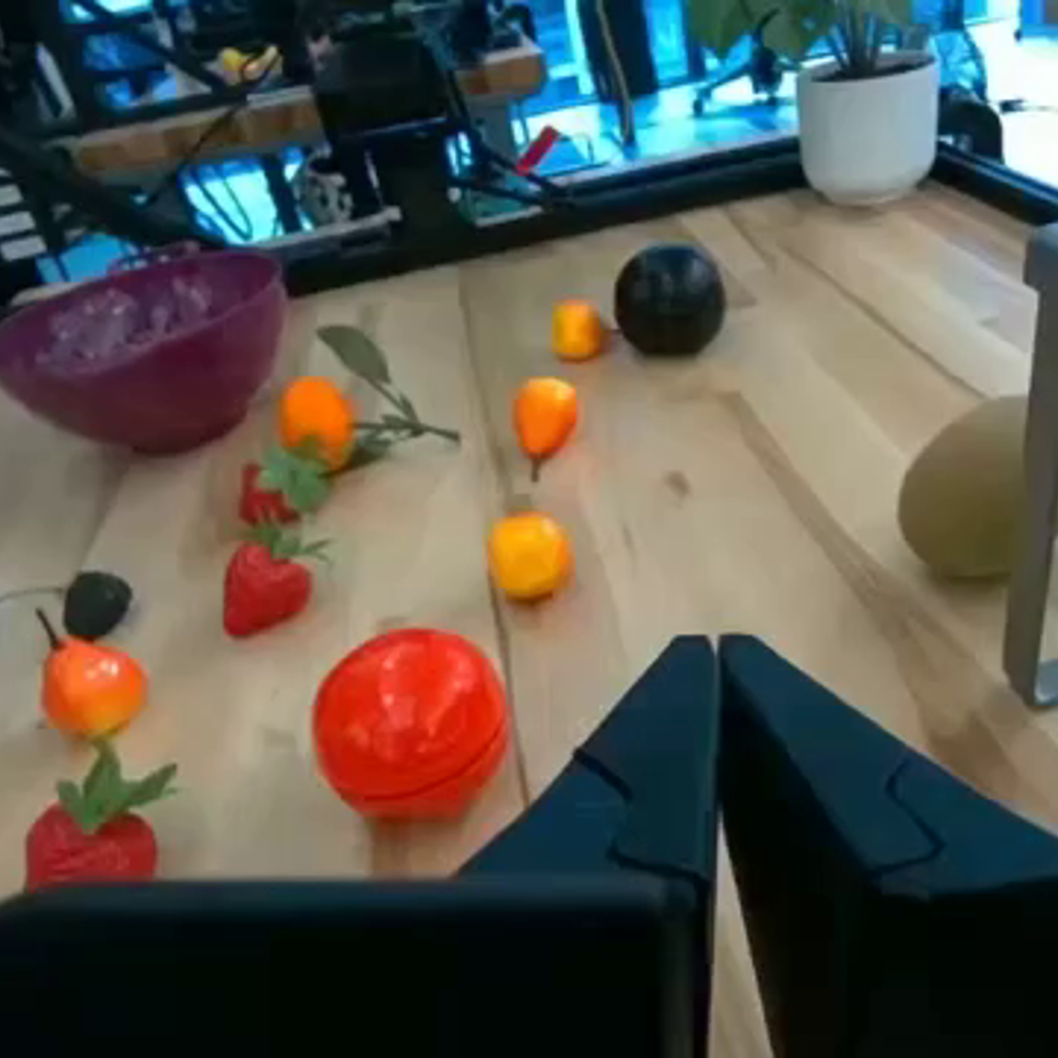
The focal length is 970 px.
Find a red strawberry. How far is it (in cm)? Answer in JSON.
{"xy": [89, 839], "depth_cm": 24.9}
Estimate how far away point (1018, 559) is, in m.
0.253
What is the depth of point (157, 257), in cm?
64.5
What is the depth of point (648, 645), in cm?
32.1
